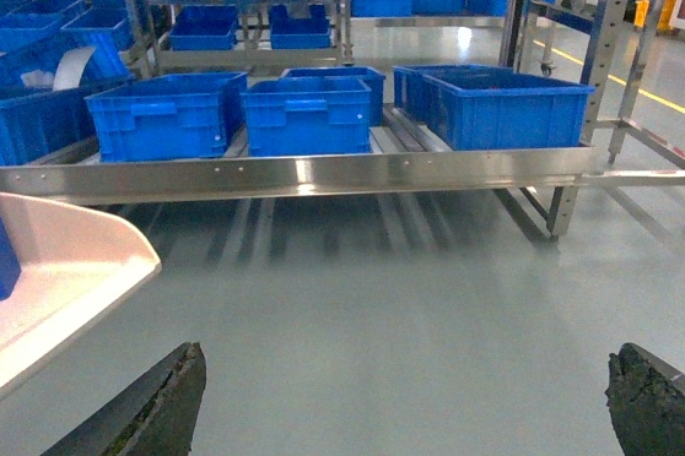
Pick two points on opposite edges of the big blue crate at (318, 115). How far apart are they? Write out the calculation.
Actual size ≈ 30.0 cm
Edge pixels: (247, 118), (369, 114)
Size in the image = √((369 − 247)² + (118 − 114)²) = 122 px
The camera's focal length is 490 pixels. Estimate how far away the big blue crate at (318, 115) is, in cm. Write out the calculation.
Distance from the camera = focal length × actual size / size in the image = 490 × 30.0 / 122 = 120.5 cm
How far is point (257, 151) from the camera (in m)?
1.24
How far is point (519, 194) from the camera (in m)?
1.84
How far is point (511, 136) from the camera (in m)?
1.27
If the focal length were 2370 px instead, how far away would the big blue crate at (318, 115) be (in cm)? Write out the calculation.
Distance from the camera = focal length × actual size / size in the image = 2370 × 30.0 / 122 = 582.8 cm
